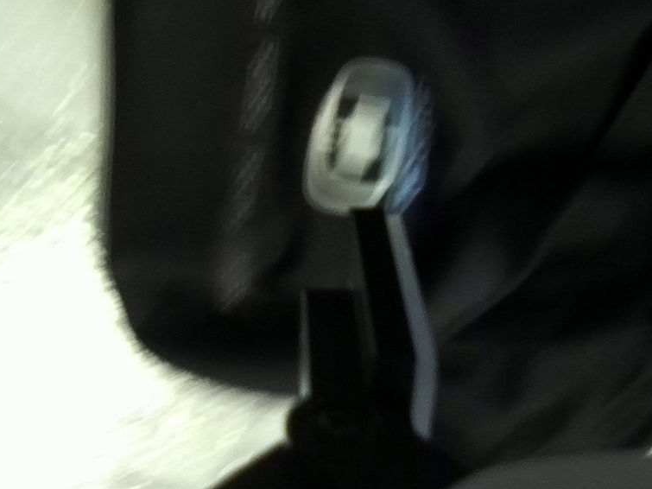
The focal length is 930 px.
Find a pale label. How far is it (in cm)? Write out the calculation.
Pixel: (363, 135)
Edge pixels: (353, 181), (370, 95)
Size in the image = sqrt((370 - 353)^2 + (181 - 95)^2) = 88 px
True size: about 2.5 cm
Depth = focal length * true size / size in the image = 930 * 2.5 / 88 = 26.4 cm
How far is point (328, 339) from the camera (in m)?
0.124
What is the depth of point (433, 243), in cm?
29.6
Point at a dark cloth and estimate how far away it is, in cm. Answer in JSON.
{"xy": [602, 23], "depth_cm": 33.6}
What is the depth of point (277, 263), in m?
0.277
